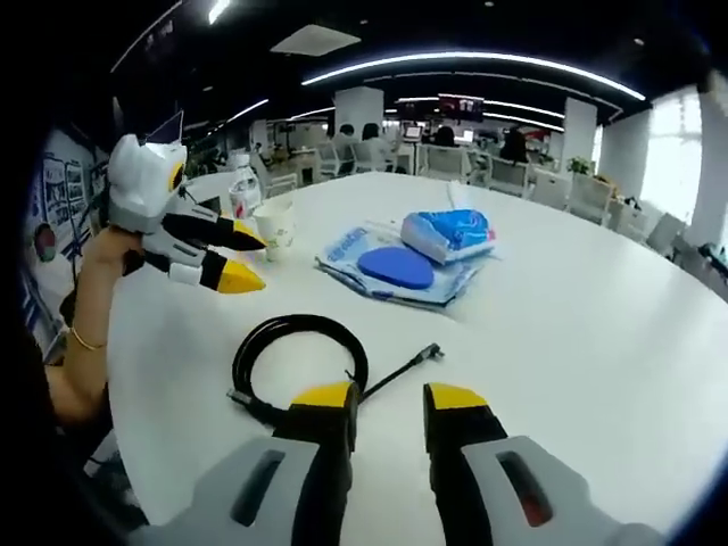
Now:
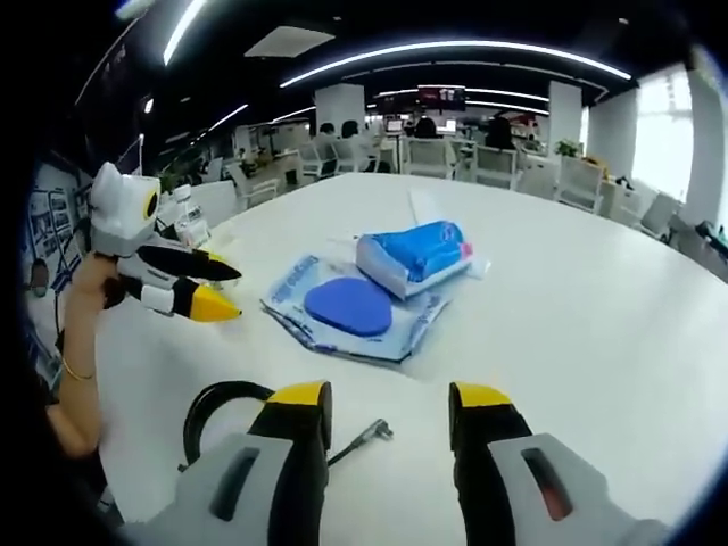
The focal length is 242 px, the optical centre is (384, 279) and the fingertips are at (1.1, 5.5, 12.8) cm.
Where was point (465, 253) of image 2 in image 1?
[490, 237]
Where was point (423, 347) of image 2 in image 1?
[460, 299]
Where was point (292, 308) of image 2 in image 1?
[347, 266]
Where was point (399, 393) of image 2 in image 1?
[445, 328]
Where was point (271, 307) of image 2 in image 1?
[327, 264]
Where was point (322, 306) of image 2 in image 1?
[374, 265]
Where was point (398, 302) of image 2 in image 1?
[438, 266]
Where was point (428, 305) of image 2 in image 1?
[461, 271]
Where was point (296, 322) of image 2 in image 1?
[352, 275]
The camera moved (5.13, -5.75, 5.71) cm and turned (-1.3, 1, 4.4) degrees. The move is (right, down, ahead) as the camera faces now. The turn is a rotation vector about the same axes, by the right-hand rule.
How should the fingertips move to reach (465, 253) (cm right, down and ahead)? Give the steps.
Match in image 1: (490, 237)
Lens distortion: too large to triangulate
Depth ≈ 31.7 cm
Right of the camera ≈ 11.1 cm
Down from the camera ≈ -3.6 cm
From the fingertips = (right, down, depth) − fingertips = (11.1, -3.6, 31.7) − (1.1, 5.5, 12.8) = (10.0, -9.1, 18.9) cm
Between the fingers? no
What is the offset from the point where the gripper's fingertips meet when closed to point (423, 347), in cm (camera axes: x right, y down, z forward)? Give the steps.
Match in image 1: (460, 299)
Lens distortion: small
Without the rotation = (460, 299) rotated by (1.3, -1, -4.4) degrees = (456, 288)
Shift in y = 288 − 347 = -59 px
Pixels from centre = 288 − 279 = 9 px
Depth = (focal length × move down − pixels from centre × move ahead) ÷ shift = (242 × (-5.75) − 9 × 5.71) ÷ (-59) = (-1391.5 − 51.39) ÷ (-59) = -1442.89 ÷ (-59) = 24.5 cm
Right of the camera ≈ 4.0 cm
Down from the camera ≈ 7.1 cm
From the fingertips = (right, down, depth) − fingertips = (4.0, 7.1, 24.5) − (1.1, 5.5, 12.8) = (2.9, 1.6, 11.7) cm
Between the fingers? no
